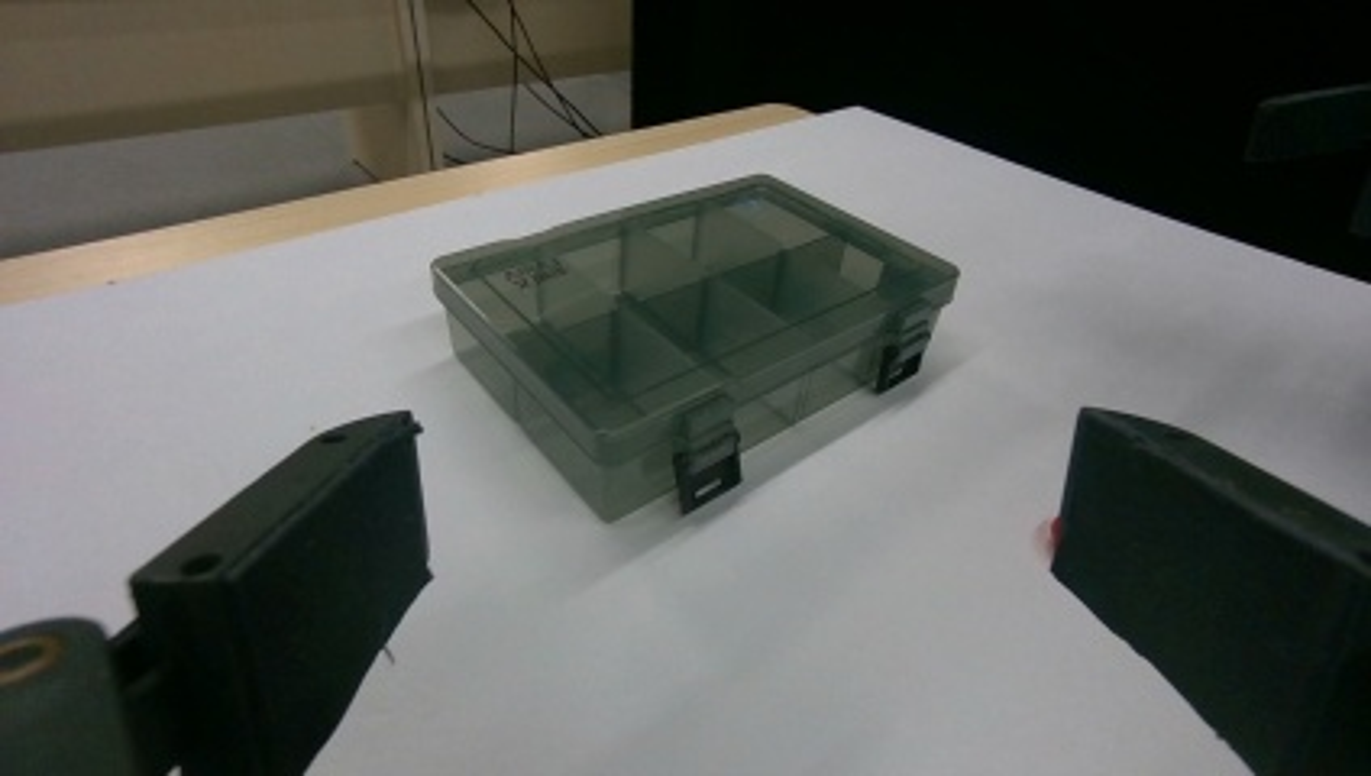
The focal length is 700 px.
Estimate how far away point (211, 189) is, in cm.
191.9
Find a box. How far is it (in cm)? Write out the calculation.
Position in the image: (696, 334)
Opposite edges: (495, 401), (957, 276)
Size in the image = sqrt((957 - 495)**2 + (401 - 276)**2) = 479 px
Real size ~ 21.0 cm
Distance = focal length * real size / size in the image = 700 * 21.0 / 479 = 30.7 cm
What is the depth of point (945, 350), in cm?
35.6
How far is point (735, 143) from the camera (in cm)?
56.8
